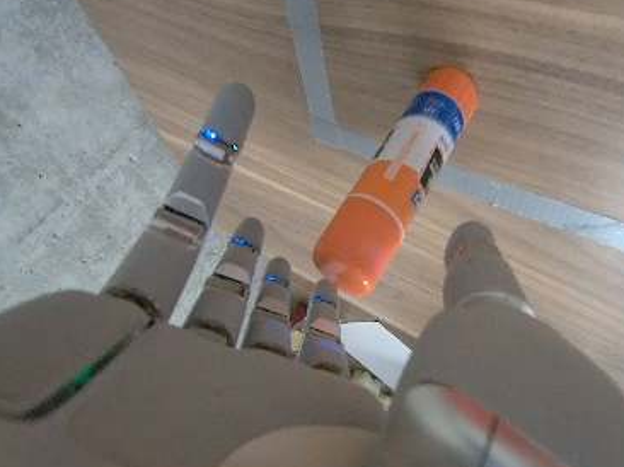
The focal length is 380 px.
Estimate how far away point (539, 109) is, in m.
0.16
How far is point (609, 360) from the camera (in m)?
0.27
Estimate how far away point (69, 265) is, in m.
0.38
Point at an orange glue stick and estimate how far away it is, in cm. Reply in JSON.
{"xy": [399, 178], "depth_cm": 13.9}
